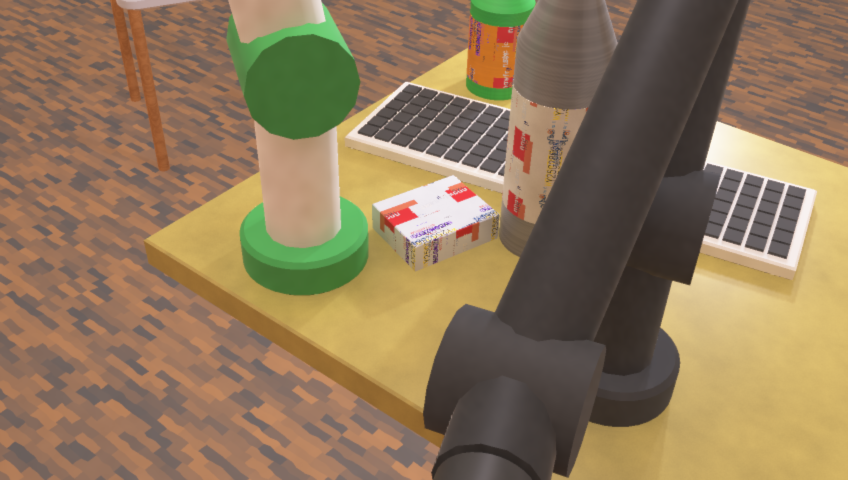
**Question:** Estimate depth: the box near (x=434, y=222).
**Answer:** 75.3 centimetres.

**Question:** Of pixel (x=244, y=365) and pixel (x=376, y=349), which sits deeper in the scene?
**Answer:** Pixel (x=244, y=365).

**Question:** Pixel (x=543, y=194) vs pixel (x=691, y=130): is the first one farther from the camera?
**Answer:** Yes.

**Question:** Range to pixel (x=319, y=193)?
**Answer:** 68.4 centimetres.

